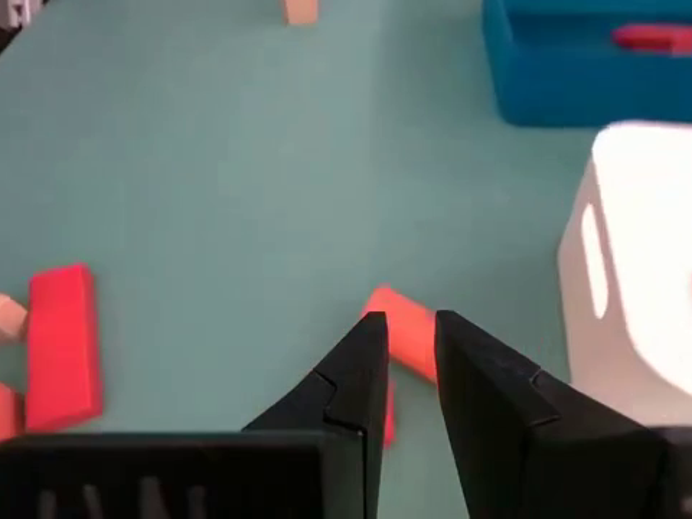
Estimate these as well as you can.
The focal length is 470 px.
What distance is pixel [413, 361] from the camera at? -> Approximately 22.8 cm.
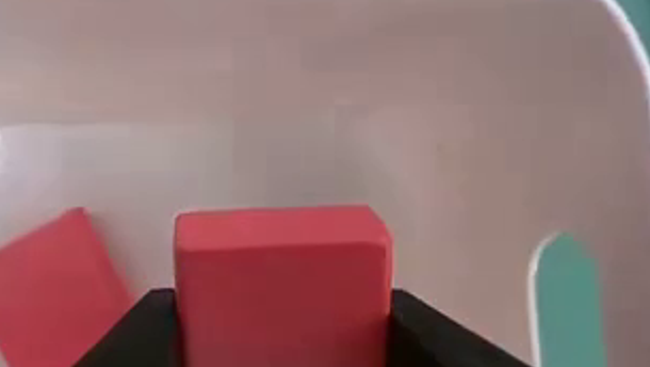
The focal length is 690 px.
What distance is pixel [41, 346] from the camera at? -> Approximately 13.5 cm.
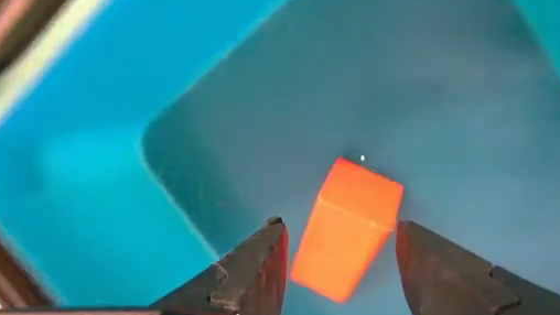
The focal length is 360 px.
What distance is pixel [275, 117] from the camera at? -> Approximately 16.0 cm.
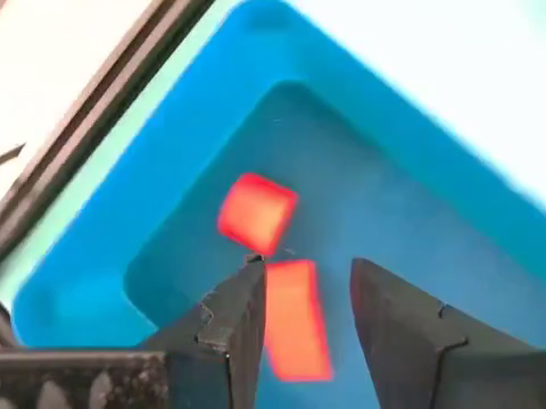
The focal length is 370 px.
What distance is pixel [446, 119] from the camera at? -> Approximately 19.3 cm.
